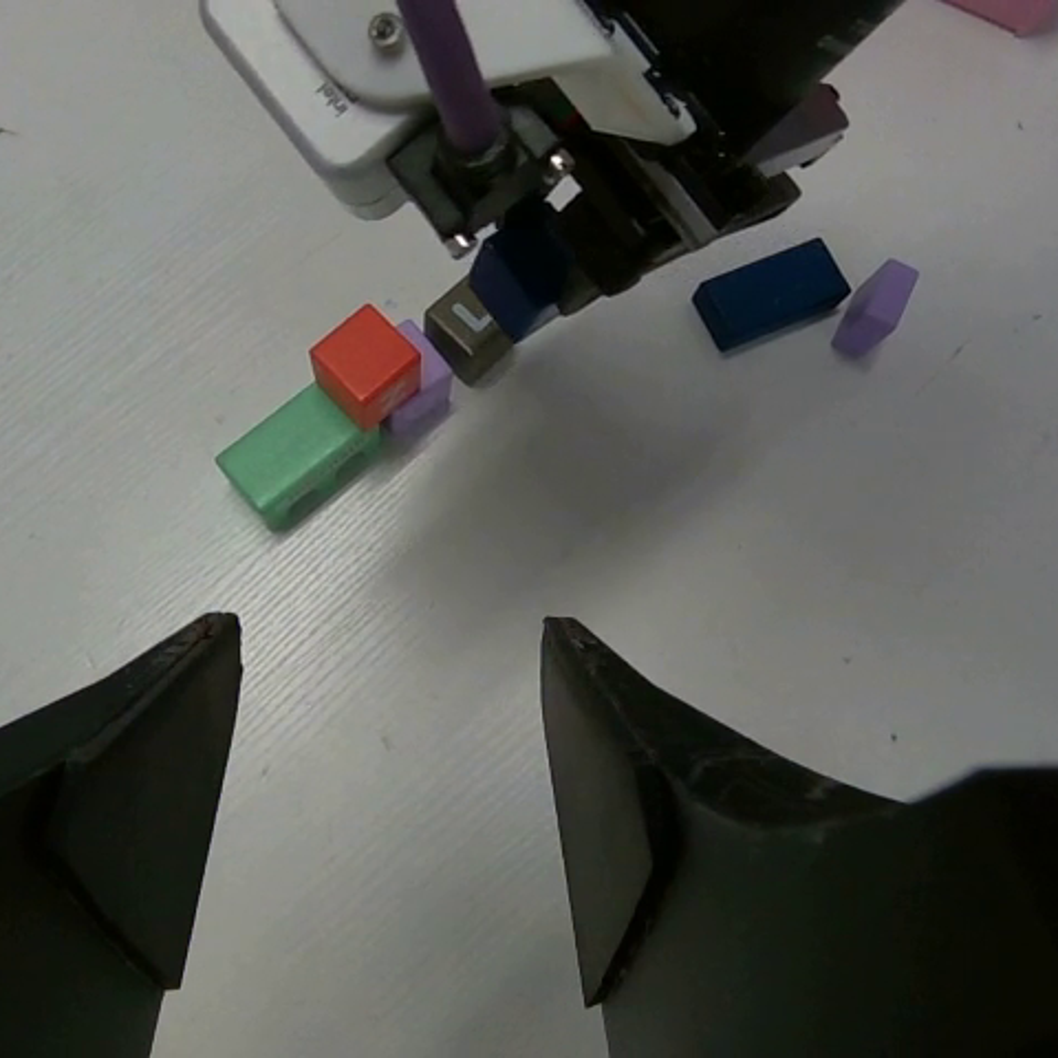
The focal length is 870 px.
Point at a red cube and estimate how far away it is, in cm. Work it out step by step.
Position in the image: (362, 362)
Edges: (335, 330), (400, 405)
Span in pixels = sqrt((400 - 335)^2 + (405 - 330)^2) = 99 px
Physical span: about 3.7 cm
Depth = focal length * physical span / span in pixels = 870 * 3.7 / 99 = 32.5 cm
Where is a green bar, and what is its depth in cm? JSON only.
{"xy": [305, 450], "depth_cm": 33.7}
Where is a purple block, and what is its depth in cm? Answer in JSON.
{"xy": [878, 307], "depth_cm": 35.3}
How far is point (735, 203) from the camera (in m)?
0.173
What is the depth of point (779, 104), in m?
0.180
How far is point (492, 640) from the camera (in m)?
0.349
